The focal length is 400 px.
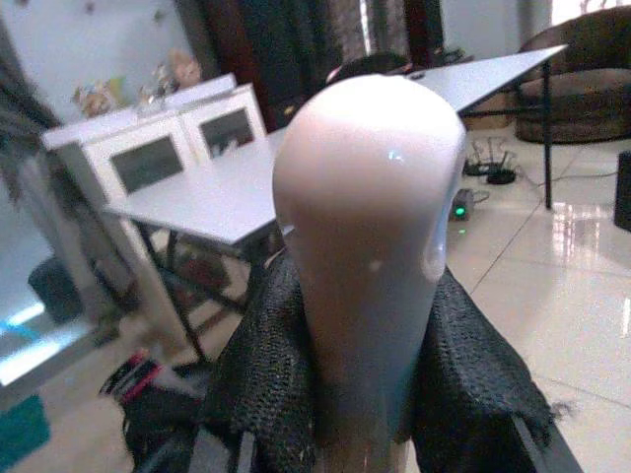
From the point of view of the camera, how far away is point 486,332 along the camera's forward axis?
0.065 meters

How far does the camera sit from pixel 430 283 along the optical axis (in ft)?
0.187

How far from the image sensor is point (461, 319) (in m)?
0.065

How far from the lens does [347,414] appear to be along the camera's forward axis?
6.9 cm

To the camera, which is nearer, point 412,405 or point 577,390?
point 412,405

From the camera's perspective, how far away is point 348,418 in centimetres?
6.9

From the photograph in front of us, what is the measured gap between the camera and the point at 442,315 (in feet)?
0.217

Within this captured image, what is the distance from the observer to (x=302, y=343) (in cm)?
6.3

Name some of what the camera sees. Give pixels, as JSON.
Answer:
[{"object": "broom handle", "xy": [370, 226]}]

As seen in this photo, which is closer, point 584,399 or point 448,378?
point 448,378

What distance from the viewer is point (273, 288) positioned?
69mm

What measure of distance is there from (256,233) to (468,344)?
58.1 cm

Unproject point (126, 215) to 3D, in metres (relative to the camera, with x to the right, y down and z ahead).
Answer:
(-0.438, -0.050, 0.912)

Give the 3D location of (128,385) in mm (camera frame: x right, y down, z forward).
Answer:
(-439, 342, 922)

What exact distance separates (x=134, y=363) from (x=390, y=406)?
3.253 ft

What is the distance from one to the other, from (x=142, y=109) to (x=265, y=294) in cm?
137.0
